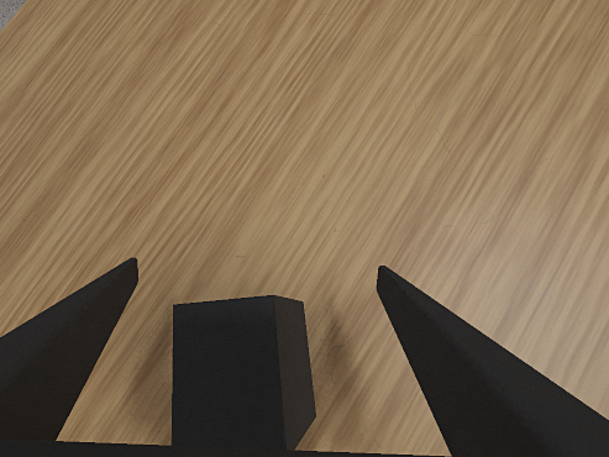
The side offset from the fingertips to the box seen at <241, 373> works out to 0.007 m left.
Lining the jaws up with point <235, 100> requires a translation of 0.021 m left and 0.062 m up.
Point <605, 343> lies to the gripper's right.
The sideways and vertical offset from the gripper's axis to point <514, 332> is 0.139 m right and 0.057 m down.
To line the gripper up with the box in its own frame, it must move 0.051 m down.
